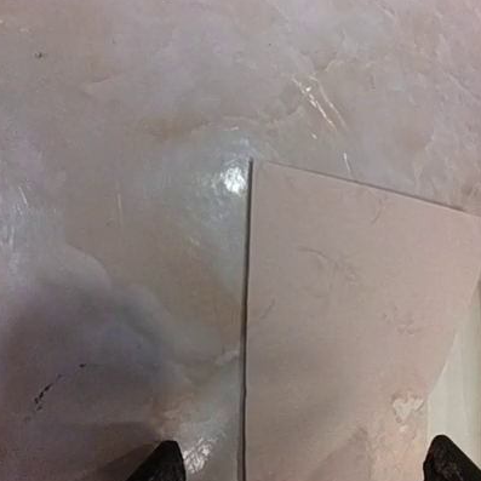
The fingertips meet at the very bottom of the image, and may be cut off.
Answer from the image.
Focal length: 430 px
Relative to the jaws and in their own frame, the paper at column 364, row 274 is 2.1 cm right, 1.6 cm up and 6.3 cm forward.
